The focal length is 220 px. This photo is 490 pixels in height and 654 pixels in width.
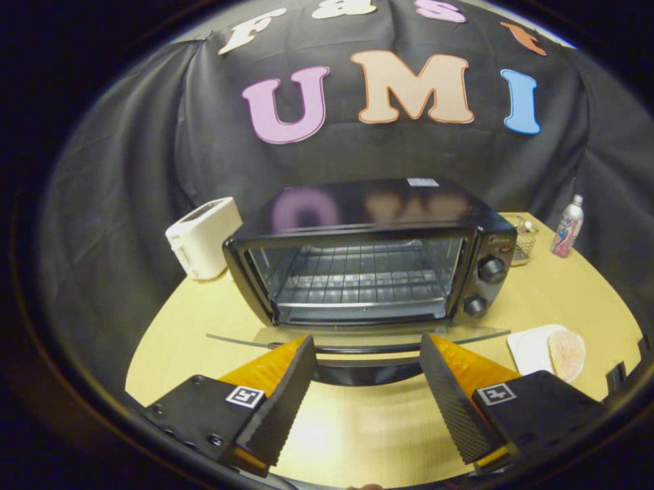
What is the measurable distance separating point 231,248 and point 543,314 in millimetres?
504

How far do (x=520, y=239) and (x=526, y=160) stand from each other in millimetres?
433

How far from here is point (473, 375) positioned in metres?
0.07

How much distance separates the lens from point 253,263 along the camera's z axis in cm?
26.3

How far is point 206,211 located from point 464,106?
81.3 centimetres

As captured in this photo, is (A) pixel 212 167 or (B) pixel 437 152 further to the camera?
(A) pixel 212 167

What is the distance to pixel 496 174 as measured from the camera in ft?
1.78

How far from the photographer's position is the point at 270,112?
59.2 cm

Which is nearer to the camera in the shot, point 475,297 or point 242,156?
point 475,297

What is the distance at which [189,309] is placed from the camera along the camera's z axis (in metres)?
0.43

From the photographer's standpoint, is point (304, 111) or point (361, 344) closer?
point (361, 344)

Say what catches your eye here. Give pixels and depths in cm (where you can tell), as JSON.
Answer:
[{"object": "pale wooden tabletop", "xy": [368, 422]}, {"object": "cream pop-up toaster", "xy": [204, 237], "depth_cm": 47.3}, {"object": "white square plate", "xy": [532, 348], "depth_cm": 18.9}, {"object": "black toaster oven", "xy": [368, 258]}, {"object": "small bottle", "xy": [567, 228]}]

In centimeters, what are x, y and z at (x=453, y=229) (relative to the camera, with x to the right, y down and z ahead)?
(12.5, -1.9, 19.6)

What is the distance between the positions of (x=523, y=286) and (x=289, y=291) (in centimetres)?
44.7

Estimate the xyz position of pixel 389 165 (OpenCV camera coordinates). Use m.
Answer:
(0.180, -0.282, 0.626)

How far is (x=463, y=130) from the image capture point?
0.49 metres

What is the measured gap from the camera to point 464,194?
10.75 inches

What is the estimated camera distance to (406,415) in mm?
180
